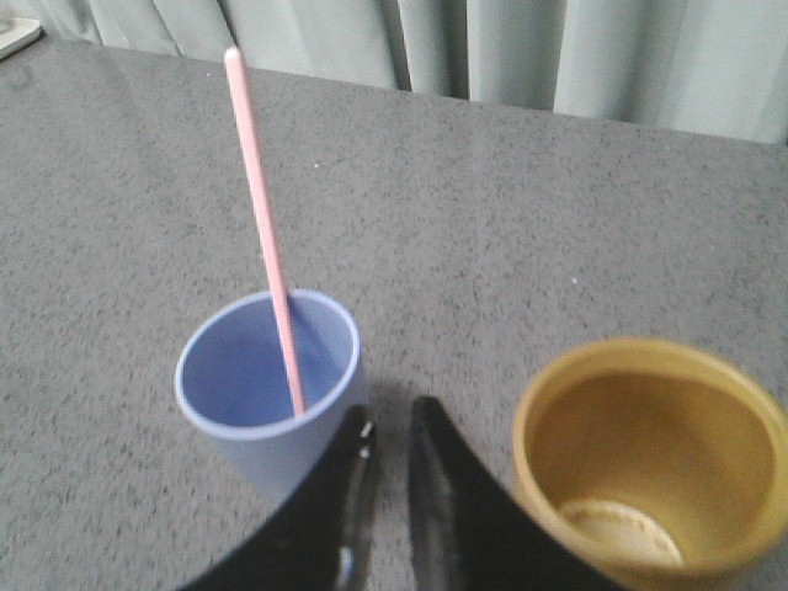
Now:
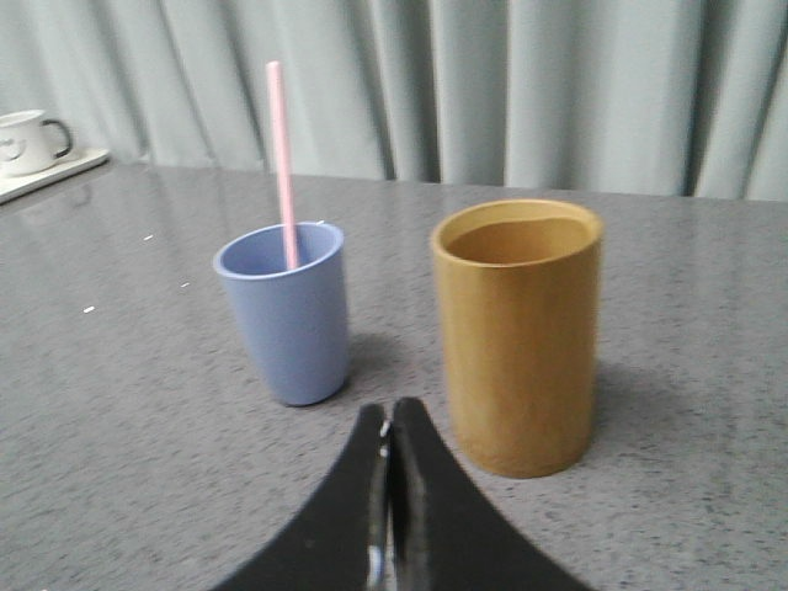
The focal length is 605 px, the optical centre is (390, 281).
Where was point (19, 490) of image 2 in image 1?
out of view
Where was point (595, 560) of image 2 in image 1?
out of view
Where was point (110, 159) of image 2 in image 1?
[46, 33]
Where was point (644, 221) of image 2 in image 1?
[742, 194]
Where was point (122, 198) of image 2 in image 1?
[63, 105]
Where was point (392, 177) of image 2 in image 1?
[403, 85]
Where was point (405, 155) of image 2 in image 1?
[421, 60]
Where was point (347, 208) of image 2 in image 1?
[349, 143]
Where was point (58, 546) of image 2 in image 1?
out of view
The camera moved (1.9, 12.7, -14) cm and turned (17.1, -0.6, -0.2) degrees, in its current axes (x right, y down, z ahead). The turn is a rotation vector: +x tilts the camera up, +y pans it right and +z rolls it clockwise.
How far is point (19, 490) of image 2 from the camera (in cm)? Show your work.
In image 1: out of view, so can't triangulate
Depth ≈ 36.7 cm
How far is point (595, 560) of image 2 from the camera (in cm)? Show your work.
In image 1: out of view, so can't triangulate
Depth ≈ 27.8 cm
